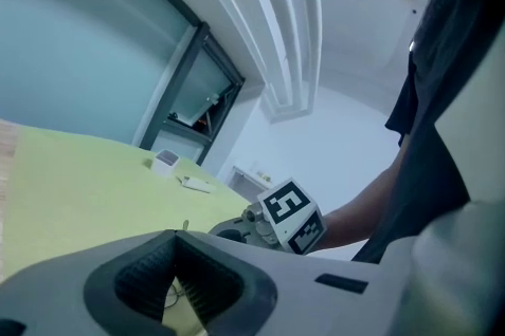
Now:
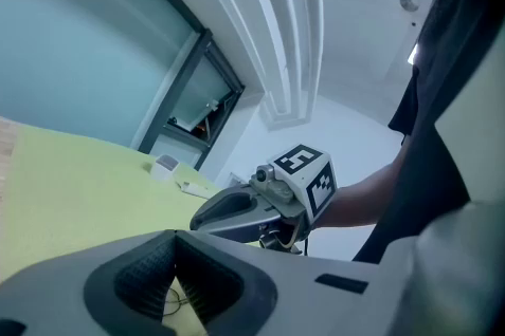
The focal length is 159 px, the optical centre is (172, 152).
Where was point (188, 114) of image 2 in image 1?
[189, 109]
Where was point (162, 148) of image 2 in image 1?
[163, 143]
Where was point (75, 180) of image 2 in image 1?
[76, 178]
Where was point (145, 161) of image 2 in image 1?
[145, 157]
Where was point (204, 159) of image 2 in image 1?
[206, 153]
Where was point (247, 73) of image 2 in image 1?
[246, 65]
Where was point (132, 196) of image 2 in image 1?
[133, 192]
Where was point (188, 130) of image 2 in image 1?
[190, 125]
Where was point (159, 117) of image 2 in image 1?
[159, 113]
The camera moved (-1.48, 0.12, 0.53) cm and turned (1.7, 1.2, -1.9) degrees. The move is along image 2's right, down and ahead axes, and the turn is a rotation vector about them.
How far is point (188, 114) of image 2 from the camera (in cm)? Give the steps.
In image 1: (189, 109)
Lens distortion: small
With the camera's turn undone = (189, 109) rotated by (-1.7, -1.2, 1.9) degrees = (187, 115)
Parallax in x = 187 - 188 = -1 px, too small to triangulate
Depth by eye ≈ 179.8 cm
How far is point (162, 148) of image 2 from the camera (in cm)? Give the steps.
In image 1: (163, 143)
Lens distortion: small
With the camera's turn undone = (163, 143) rotated by (-1.7, -1.2, 1.9) degrees = (160, 147)
Parallax in x = 160 - 162 = -2 px, too small to triangulate
Depth by eye ≈ 149.0 cm
